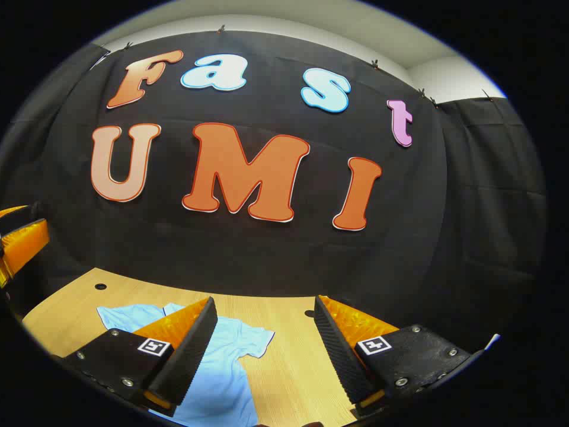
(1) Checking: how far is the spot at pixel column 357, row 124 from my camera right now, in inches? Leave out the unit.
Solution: 25
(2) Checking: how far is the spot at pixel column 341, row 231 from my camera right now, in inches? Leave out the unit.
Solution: 28
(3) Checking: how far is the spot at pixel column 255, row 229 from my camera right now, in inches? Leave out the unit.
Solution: 24
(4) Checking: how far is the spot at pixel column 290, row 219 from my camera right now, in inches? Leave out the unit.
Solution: 25
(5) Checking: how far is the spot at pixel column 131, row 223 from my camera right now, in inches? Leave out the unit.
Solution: 20
